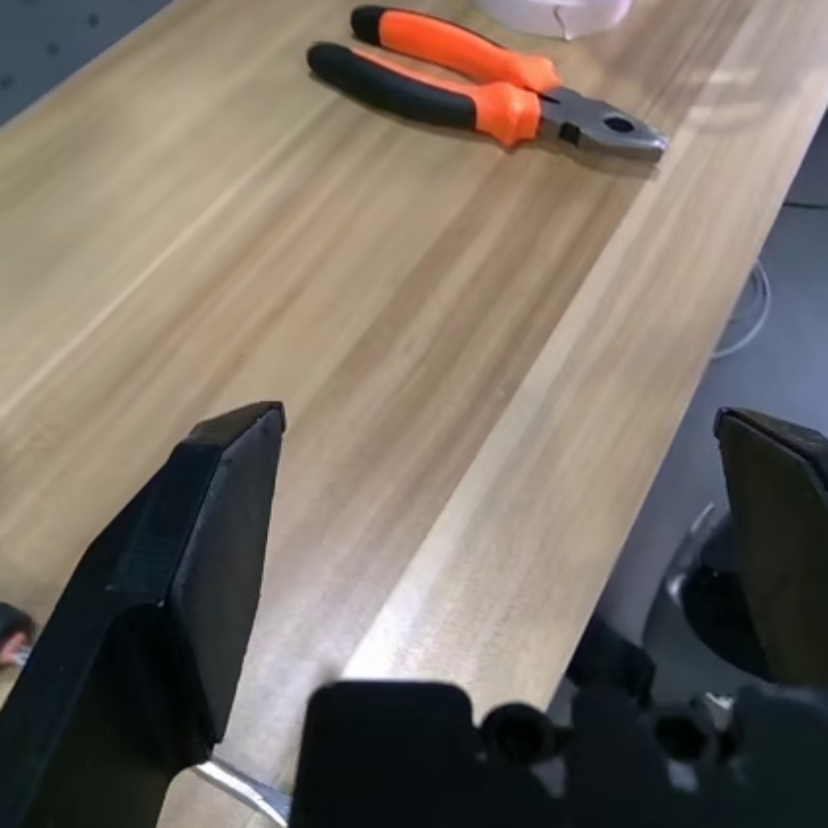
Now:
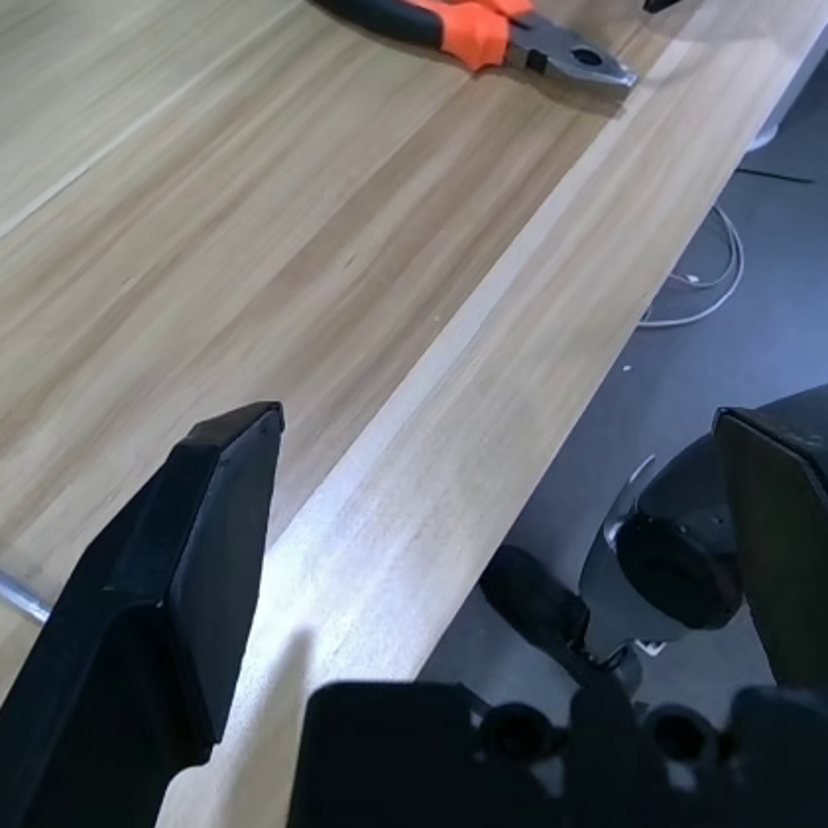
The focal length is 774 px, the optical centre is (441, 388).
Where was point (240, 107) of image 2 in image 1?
[288, 203]
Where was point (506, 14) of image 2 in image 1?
[535, 90]
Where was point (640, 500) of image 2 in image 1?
[702, 552]
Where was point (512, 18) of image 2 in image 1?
[541, 93]
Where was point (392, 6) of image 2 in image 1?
[425, 93]
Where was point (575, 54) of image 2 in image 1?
[606, 122]
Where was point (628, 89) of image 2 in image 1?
[661, 151]
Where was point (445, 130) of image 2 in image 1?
[487, 207]
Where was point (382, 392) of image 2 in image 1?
[455, 474]
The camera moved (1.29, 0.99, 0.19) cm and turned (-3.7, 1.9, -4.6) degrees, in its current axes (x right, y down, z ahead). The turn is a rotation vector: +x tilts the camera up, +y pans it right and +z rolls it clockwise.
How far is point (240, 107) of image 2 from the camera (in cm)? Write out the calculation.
Same point in image 1: (288, 203)
Lens distortion: small
Without the rotation = (288, 203) rotated by (3.7, -1.9, 4.6) degrees = (276, 135)
Disparity in x = 276 − 240 = 36 px
Pixels from centre = 276 − 441 = -165 px
Depth = (focal length × move right − pixels from centre × move ahead) ÷ disparity = (774 × 1.29 − (-165) × 0.19) ÷ 36 = (998.46 − (-31.35)) ÷ 36 = 1029.81 ÷ 36 = 28.6 cm
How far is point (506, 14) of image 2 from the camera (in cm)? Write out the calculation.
Same point in image 1: (535, 90)
Lens distortion: small
Without the rotation = (535, 90) rotated by (3.7, -1.9, 4.6) degrees = (537, 40)
Disparity in x = 537 − 506 = 31 px
Pixels from centre = 537 − 441 = 96 px
Depth = (focal length × move right − pixels from centre × move ahead) ÷ disparity = (774 × 1.29 − 96 × 0.19) ÷ 31 = (998.46 − 18.24) ÷ 31 = 980.22 ÷ 31 = 31.6 cm
